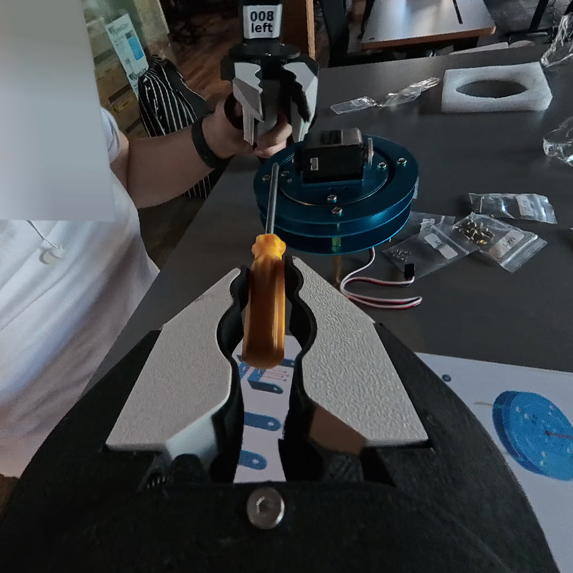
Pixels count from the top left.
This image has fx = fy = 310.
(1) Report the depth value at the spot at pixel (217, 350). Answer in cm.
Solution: 8.5
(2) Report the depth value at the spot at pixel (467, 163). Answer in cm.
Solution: 34.9
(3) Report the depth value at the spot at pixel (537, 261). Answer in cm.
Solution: 25.4
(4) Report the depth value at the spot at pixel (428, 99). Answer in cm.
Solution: 46.2
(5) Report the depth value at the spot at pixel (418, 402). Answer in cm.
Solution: 7.3
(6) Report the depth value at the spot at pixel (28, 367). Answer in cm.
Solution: 25.6
